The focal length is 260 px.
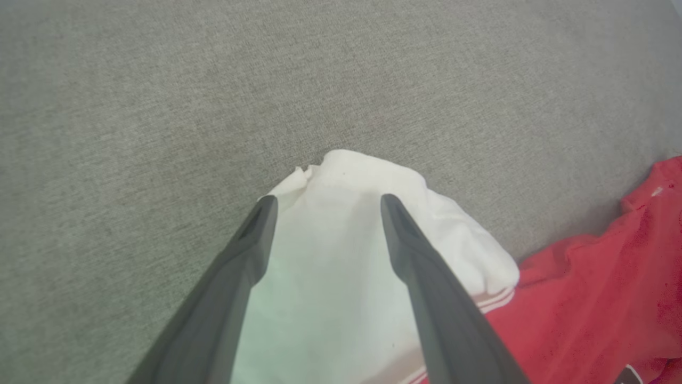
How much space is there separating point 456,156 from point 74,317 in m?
0.212

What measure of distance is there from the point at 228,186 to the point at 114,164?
0.053 m

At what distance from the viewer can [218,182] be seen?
0.428 feet

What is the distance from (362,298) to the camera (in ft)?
0.417

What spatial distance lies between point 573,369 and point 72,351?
26.6cm

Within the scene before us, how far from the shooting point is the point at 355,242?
0.127 metres

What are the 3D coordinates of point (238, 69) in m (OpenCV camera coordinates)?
(-0.057, -0.063, 0.147)

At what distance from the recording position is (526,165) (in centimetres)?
18.3

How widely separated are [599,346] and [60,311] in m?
0.298

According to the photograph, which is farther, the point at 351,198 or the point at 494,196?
the point at 494,196

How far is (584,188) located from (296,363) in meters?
0.236

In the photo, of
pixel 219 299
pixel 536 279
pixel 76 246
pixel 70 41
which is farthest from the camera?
pixel 536 279

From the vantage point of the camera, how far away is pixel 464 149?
0.560ft

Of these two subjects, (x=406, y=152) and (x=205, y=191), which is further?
(x=406, y=152)

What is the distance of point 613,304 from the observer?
16.8 centimetres

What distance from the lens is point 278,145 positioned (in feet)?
0.465

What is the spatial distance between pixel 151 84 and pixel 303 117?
3.16 inches

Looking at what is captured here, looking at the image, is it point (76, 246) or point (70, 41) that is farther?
point (70, 41)

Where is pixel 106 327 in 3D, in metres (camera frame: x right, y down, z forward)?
(-0.101, 0.063, 0.108)

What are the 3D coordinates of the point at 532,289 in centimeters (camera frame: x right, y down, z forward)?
(11.5, 6.5, 15.3)

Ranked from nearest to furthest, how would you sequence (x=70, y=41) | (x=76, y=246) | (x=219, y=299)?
(x=219, y=299)
(x=76, y=246)
(x=70, y=41)

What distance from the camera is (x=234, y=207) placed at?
5.11 inches

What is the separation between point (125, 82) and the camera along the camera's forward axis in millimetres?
132
